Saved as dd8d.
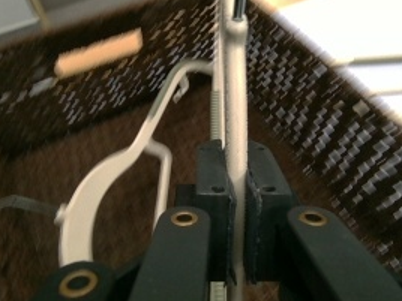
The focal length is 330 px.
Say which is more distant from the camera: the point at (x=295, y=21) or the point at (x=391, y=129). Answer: From the camera's viewpoint, the farther of the point at (x=295, y=21) and the point at (x=391, y=129) is the point at (x=295, y=21).
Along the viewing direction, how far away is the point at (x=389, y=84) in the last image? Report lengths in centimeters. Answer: Relative to the camera, the point at (x=389, y=84) in the last image sits at a depth of 39.2cm.
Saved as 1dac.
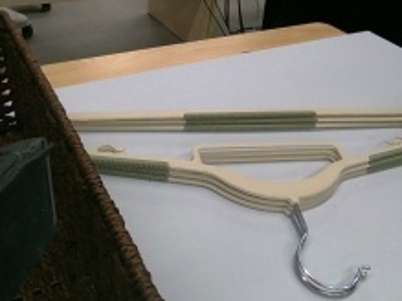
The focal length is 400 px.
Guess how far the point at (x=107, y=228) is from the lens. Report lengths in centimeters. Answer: The distance between the camera and the point at (x=107, y=228) comes out to 16.4cm.
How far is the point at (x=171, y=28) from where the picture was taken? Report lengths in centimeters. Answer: The range from the camera to the point at (x=171, y=28) is 205.7cm.
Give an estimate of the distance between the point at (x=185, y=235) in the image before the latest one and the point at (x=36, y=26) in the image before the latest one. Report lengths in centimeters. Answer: The point at (x=36, y=26) in the image before the latest one lies at a distance from the point at (x=185, y=235) in the image before the latest one of about 150.3cm.
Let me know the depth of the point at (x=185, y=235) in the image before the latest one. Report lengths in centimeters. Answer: Seen from the camera, the point at (x=185, y=235) in the image before the latest one lies at a depth of 6.7cm.
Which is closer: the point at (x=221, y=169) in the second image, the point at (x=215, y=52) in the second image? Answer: Between the point at (x=221, y=169) in the second image and the point at (x=215, y=52) in the second image, the one more in the foreground is the point at (x=221, y=169) in the second image.
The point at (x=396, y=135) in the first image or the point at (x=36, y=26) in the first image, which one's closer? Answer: Of the point at (x=36, y=26) in the first image and the point at (x=396, y=135) in the first image, the shallower in depth is the point at (x=396, y=135) in the first image.
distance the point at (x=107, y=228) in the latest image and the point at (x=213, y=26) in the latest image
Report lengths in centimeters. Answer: Going straight from the point at (x=107, y=228) in the latest image to the point at (x=213, y=26) in the latest image covers 178.7cm.
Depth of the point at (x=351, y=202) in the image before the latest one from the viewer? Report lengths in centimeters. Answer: The distance between the camera and the point at (x=351, y=202) in the image before the latest one comes out to 27.5cm.
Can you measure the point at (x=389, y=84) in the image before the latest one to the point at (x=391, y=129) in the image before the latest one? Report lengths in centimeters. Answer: As the crow flies, the point at (x=389, y=84) in the image before the latest one to the point at (x=391, y=129) in the image before the latest one is 22.5cm.
